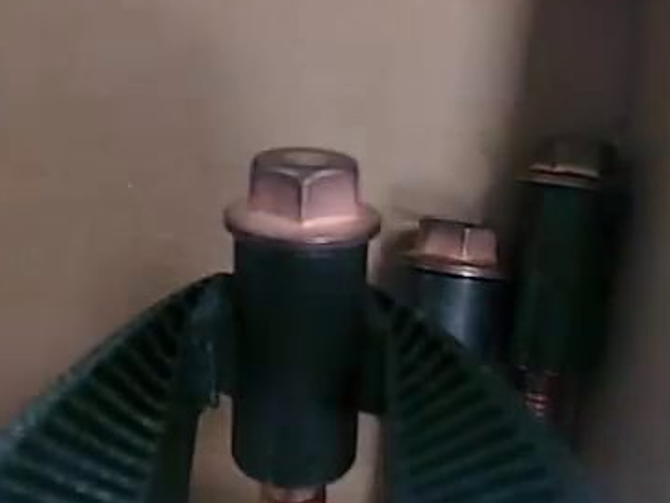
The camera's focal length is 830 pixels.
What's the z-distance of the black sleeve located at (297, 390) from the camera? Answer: Approximately 12.5 cm.
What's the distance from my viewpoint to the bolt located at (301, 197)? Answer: Approximately 11.6 cm.
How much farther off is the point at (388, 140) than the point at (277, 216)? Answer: Approximately 6.2 cm.
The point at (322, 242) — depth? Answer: Approximately 11.7 cm.
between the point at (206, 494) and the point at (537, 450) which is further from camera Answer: The point at (206, 494).
